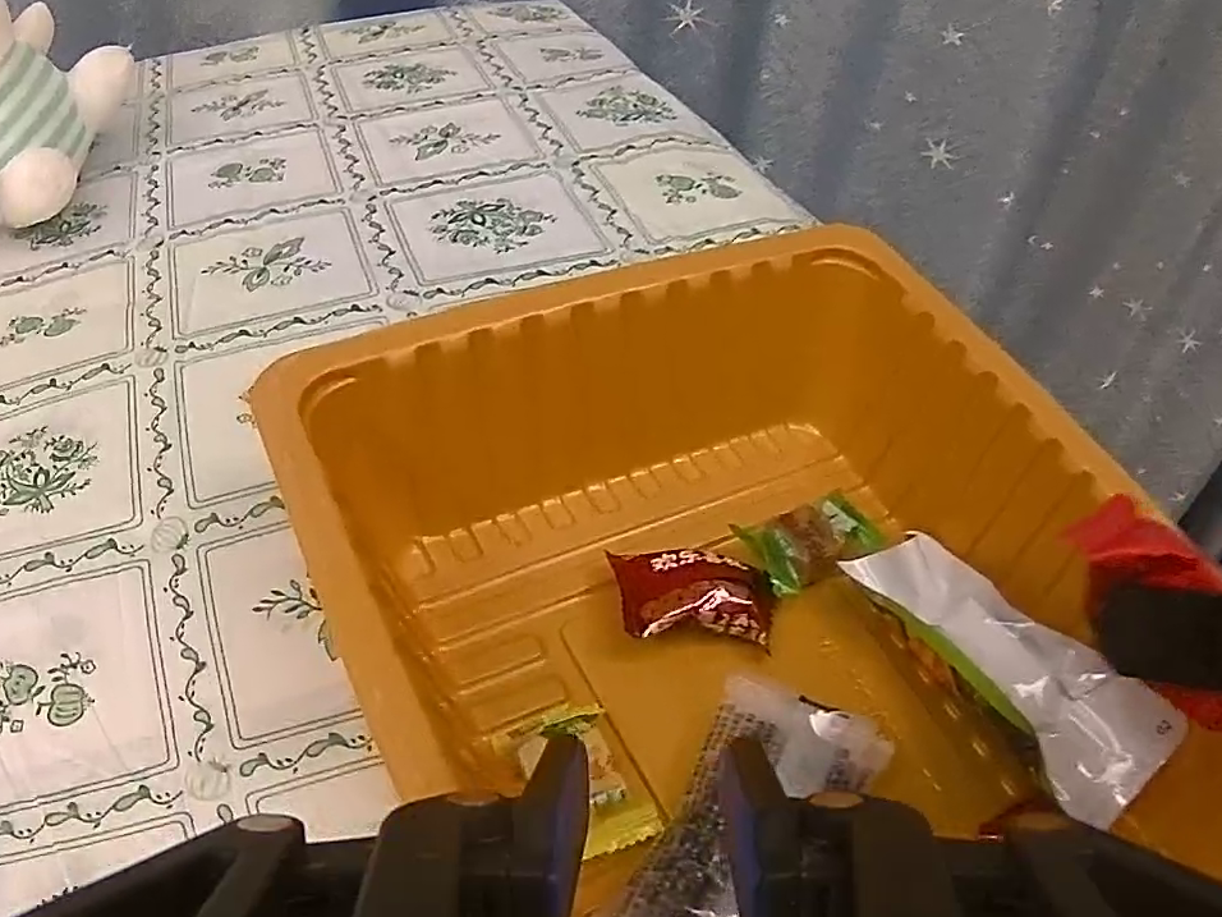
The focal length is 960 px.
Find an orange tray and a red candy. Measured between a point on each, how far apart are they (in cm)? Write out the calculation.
Orange tray: pixel (463, 463), depth ≈ 28.2 cm
Red candy: pixel (683, 585), depth ≈ 27.4 cm
Difference across the image ≈ 7.5 cm
Depth difference = 28.2 − 27.4 = 0.8 cm
Distance = √(difference across the image² + depth difference²) = √(7.5² + 0.8²) = 7.5 cm
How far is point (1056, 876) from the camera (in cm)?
8.2
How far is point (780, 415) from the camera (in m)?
0.341
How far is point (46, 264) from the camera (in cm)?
35.9
